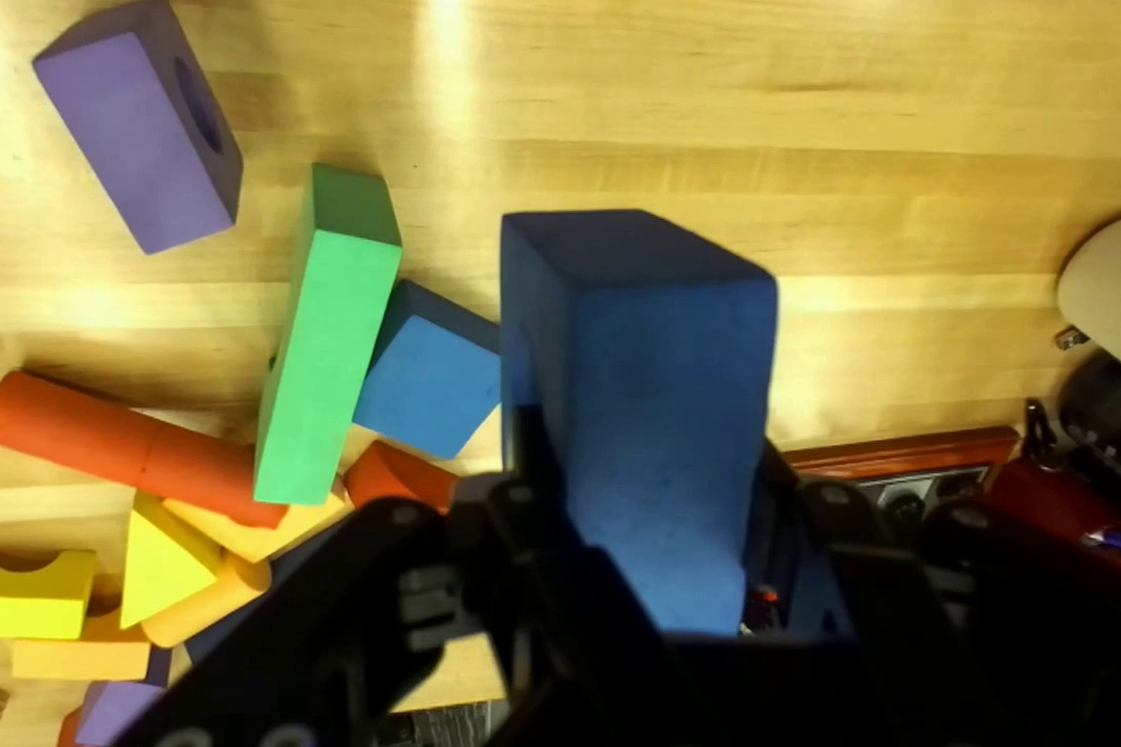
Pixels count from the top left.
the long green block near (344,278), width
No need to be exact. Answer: 38mm
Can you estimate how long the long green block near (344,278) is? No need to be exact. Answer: 163mm
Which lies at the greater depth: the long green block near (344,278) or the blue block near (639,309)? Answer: the long green block
